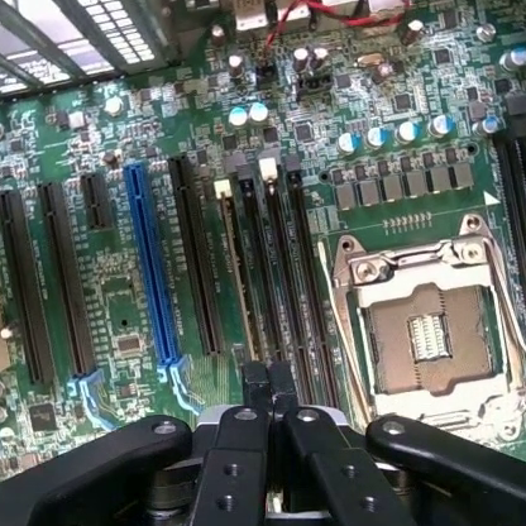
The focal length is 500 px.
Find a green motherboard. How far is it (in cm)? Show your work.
Pixel: (108, 142)
Edge pixels: (227, 43), (302, 390)
Size in the image = √((302 − 227)² + (390 − 43)²) = 355 px
True size ≈ 16.0 cm
Distance = focal length × true size ÷ size in the image = 500 × 16.0 ÷ 355 = 22.5 cm
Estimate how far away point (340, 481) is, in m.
0.08
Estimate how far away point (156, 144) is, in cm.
22.9
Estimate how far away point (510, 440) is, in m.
0.22
